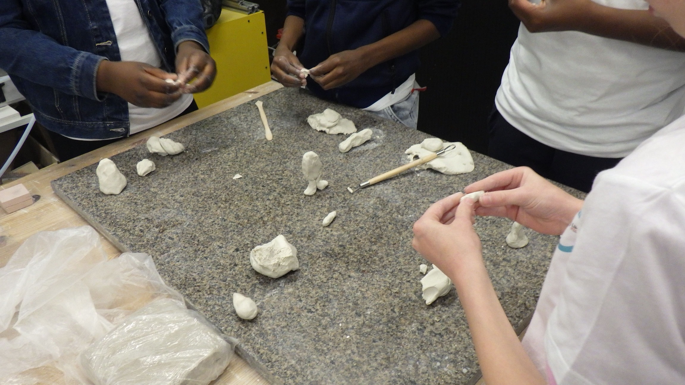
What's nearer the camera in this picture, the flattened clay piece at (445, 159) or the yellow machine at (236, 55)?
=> flattened clay piece
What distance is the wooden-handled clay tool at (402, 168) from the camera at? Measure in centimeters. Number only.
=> 81.4
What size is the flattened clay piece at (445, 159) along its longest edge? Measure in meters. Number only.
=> 0.104
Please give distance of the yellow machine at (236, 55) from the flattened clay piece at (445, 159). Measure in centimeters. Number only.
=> 82.7
